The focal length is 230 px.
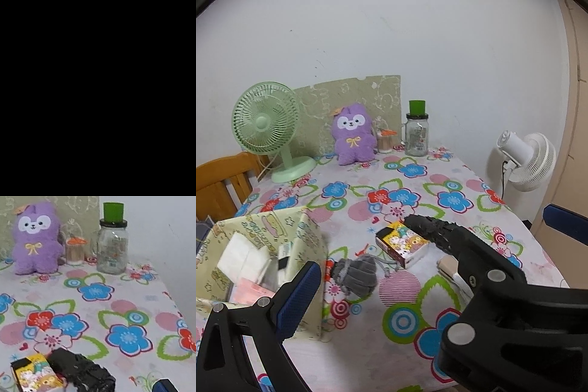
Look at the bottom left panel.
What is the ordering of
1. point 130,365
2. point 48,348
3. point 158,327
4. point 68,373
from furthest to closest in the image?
point 158,327, point 48,348, point 130,365, point 68,373

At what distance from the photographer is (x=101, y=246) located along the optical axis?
59.2 centimetres

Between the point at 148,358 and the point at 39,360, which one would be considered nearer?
the point at 39,360

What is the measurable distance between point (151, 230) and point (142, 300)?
1.026ft

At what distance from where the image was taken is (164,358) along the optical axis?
13.58 inches

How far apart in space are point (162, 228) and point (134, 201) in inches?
5.03

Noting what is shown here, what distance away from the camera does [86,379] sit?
10.55 inches

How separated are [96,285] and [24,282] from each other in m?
0.183

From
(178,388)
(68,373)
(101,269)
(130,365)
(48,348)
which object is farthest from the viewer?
(101,269)

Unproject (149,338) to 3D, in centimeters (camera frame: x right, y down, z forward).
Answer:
(9.0, 7.5, 38.8)

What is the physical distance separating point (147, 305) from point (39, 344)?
9.51 inches

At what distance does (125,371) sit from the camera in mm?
319

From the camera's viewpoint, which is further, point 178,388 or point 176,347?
point 176,347

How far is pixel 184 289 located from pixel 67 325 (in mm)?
563

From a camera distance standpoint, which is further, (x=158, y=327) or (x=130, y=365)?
(x=158, y=327)

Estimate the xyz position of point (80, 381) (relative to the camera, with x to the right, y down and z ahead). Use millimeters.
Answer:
(-21, 107, 267)

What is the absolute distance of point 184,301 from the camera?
845mm

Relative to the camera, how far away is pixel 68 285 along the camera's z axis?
1.812ft

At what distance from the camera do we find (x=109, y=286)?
1.817 feet

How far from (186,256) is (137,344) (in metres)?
0.507

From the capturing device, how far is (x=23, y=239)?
58.5cm

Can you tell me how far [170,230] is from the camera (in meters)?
0.715

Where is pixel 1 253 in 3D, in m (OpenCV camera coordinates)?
(-0.318, -0.141, 0.717)
